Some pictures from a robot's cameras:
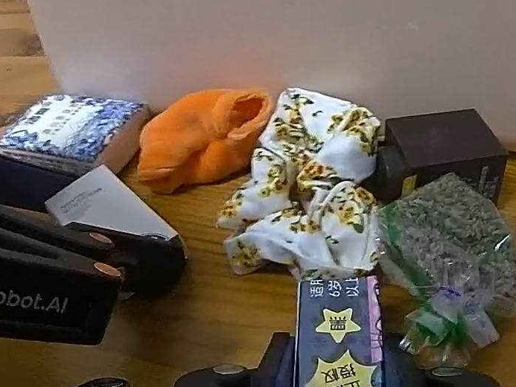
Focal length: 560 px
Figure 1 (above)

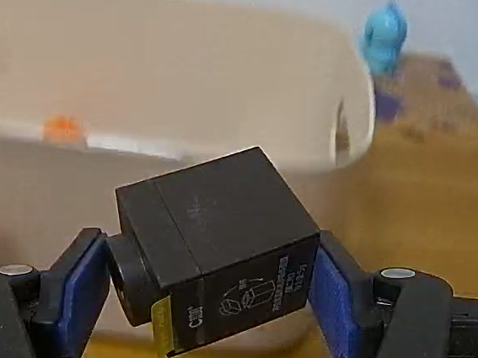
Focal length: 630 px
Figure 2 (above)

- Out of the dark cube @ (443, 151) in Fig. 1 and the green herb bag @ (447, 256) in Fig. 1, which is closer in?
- the green herb bag
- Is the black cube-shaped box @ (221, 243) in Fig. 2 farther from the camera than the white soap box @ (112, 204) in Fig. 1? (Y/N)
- N
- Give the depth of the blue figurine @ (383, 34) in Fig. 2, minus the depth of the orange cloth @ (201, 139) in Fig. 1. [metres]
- 0.401 m
